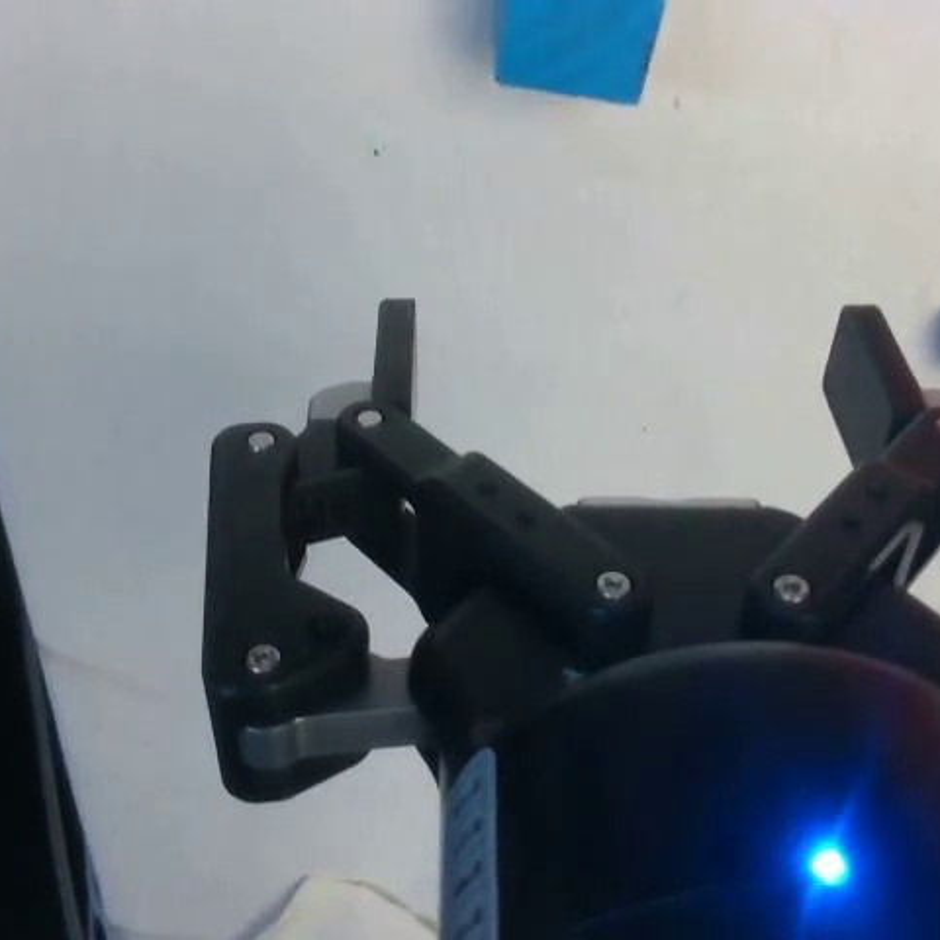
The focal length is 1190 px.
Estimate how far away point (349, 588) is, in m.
0.605
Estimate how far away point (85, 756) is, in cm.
69.3
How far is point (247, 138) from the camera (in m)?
0.456
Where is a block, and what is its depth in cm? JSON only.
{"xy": [566, 47], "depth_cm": 37.6}
